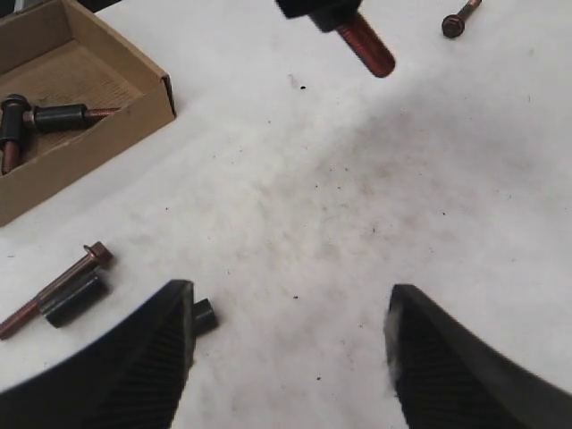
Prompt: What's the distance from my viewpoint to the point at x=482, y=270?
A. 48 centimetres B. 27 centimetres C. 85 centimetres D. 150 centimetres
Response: B

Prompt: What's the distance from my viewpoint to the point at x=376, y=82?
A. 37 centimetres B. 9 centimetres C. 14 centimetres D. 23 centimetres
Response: A

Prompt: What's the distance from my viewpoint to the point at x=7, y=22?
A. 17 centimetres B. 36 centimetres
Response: B

